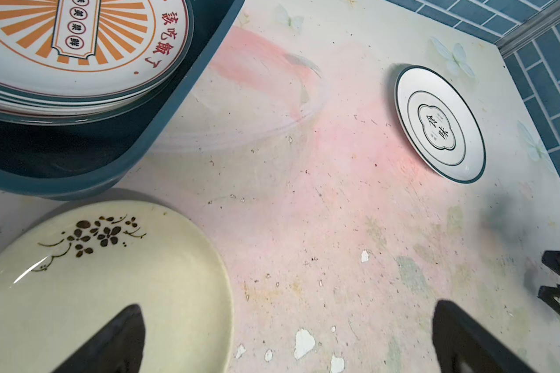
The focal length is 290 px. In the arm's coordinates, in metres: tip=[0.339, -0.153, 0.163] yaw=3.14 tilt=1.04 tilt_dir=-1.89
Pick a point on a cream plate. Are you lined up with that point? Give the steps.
Cream plate: at (82, 295)
Spot straight below the gripper: (185, 317)
Offset right in the picture ~ -0.067 m
Offset up in the picture ~ 0.012 m
Picture right, in the arm's axes = (cos(yaw), sin(yaw)) = (cos(3.14), sin(3.14)) = (-1.000, 0.002)
Picture up, in the arm's axes = (-sin(yaw), cos(yaw)) = (-0.002, -1.000)
Move = offset right * picture right + offset up * picture up = -0.067 * (-1.000, 0.002) + 0.012 * (-0.002, -1.000) = (0.067, -0.012) m
Target = tip + move = (0.339, -0.153) + (0.067, -0.012) = (0.406, -0.165) m
Distance to move = sqrt(0.067**2 + (-0.012)**2) = 0.068 m
Lined up (within 0.02 m)? 0.068 >= 0.02, so no
